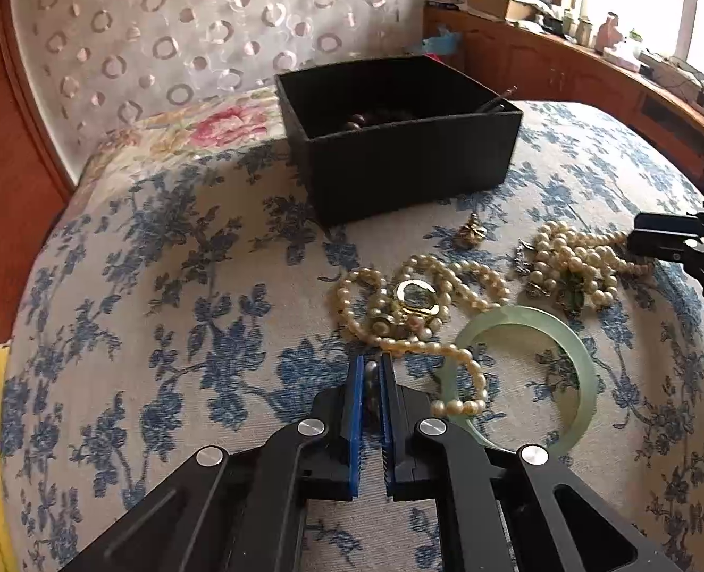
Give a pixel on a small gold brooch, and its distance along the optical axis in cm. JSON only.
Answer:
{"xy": [470, 233], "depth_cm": 16.4}

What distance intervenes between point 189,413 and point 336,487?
0.292 ft

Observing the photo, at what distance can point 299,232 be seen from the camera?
0.592 feet

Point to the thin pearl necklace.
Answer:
(457, 276)

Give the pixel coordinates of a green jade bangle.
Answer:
[579,346]

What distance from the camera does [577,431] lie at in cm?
10.2

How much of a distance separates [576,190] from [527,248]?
90 millimetres

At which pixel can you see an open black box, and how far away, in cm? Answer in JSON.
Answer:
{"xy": [409, 159], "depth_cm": 15.7}

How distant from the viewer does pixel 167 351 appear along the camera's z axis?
0.463 feet

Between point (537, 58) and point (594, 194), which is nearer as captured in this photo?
point (594, 194)

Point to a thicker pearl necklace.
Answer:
(573, 254)

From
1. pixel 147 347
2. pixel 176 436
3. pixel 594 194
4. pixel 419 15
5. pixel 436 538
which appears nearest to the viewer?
pixel 436 538

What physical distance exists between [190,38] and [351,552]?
6.773 feet

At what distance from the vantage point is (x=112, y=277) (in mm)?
173

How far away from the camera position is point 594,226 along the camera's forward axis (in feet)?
0.558

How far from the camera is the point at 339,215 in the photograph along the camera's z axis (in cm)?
17.4

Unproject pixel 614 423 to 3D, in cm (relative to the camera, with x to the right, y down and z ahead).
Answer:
(11.5, 6.2, 10.1)

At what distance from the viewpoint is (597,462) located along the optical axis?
0.304 feet

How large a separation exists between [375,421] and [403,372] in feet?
0.078

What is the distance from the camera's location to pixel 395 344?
0.132 meters

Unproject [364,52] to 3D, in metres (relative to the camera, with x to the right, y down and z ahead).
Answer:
(0.056, -1.453, 1.660)

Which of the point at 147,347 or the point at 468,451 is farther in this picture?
the point at 147,347
